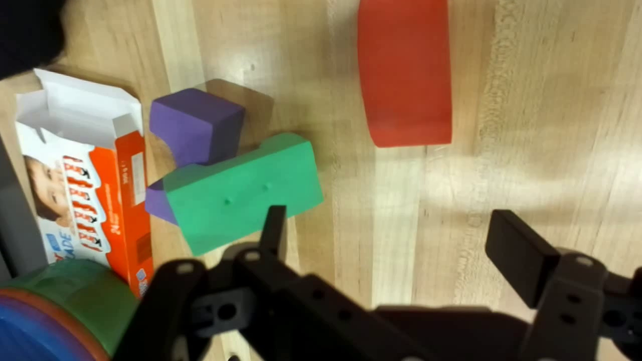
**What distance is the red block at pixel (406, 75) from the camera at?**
Roughly 15.2 centimetres from the viewpoint.

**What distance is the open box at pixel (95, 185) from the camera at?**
Roughly 24.8 centimetres from the viewpoint.

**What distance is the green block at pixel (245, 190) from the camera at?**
Roughly 17.9 centimetres from the viewpoint.

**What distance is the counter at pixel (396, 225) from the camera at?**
Roughly 22.7 centimetres from the viewpoint.

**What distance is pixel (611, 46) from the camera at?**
Roughly 16.1 centimetres from the viewpoint.

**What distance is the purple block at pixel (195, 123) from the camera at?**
Roughly 19.4 centimetres from the viewpoint.

